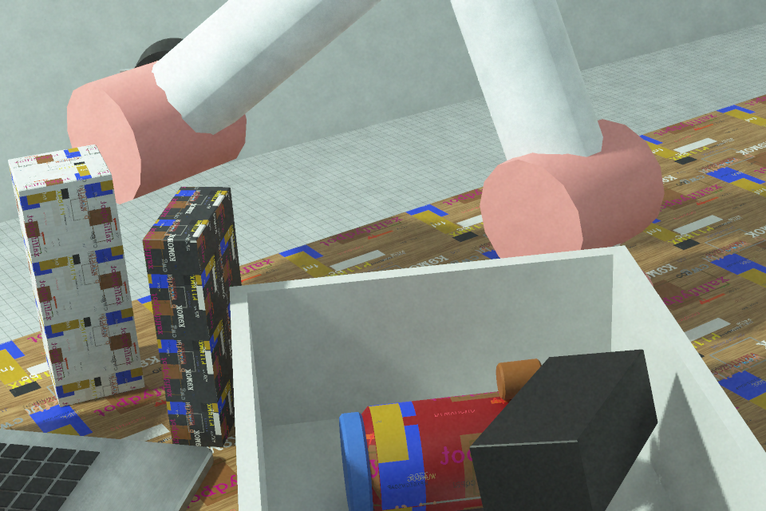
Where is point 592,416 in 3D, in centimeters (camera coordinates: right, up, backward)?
(12.0, -9.2, -75.5)

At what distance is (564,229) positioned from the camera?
104.4 cm

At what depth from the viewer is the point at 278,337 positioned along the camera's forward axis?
98.6 cm

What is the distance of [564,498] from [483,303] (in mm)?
277

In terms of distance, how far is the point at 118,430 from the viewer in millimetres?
1030

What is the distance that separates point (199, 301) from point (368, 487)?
0.619 ft

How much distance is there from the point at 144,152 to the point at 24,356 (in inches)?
8.52

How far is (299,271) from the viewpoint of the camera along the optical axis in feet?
4.15

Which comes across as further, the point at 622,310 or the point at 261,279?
the point at 261,279

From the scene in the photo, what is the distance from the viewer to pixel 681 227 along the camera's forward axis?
1304 millimetres

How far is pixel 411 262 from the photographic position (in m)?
1.27

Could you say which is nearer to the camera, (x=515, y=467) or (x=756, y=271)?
(x=515, y=467)

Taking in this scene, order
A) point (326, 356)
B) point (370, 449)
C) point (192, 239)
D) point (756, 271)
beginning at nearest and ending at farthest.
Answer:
point (370, 449), point (192, 239), point (326, 356), point (756, 271)

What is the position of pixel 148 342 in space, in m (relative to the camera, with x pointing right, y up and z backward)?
(-0.205, -0.076, -1.154)

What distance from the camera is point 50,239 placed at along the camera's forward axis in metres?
1.01

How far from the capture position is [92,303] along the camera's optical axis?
1.04 meters

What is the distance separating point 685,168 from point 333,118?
7.806 feet

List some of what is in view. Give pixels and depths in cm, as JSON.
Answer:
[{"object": "cylinder", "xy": [515, 376], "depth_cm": 87.7}]
